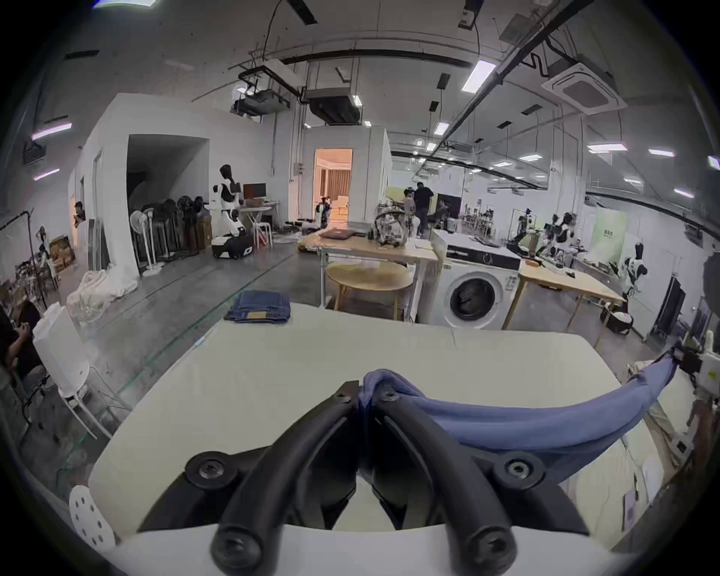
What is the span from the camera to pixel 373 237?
1.63 metres

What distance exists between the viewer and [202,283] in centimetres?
236.7

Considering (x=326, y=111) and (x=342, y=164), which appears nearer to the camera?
(x=326, y=111)

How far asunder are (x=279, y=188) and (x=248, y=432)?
238.39 inches

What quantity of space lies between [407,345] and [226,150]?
5405mm

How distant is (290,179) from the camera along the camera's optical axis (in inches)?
203.96

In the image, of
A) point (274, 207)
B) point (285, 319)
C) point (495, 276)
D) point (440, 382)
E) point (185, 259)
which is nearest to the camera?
point (440, 382)

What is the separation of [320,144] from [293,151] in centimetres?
89.5

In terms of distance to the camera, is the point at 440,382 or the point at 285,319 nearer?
the point at 440,382

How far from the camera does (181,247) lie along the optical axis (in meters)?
3.40

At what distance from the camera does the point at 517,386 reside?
0.59 m

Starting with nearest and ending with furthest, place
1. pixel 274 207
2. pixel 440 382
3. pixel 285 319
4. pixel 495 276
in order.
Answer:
pixel 440 382 < pixel 285 319 < pixel 495 276 < pixel 274 207

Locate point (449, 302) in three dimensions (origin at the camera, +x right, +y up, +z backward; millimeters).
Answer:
(638, -96, -1437)

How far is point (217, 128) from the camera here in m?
3.04

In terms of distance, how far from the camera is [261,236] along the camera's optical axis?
3917 mm

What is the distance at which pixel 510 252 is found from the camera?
131.3 centimetres

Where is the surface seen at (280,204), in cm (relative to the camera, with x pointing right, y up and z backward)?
(-221.6, 234.0, -538.2)

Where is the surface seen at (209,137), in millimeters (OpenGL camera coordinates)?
(-3139, 3148, -2948)

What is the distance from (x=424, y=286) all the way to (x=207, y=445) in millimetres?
1662

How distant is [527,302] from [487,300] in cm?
214.3

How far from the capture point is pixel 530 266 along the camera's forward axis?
1.46 meters

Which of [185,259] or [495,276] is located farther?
[185,259]

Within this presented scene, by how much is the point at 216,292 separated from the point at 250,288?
0.44 metres
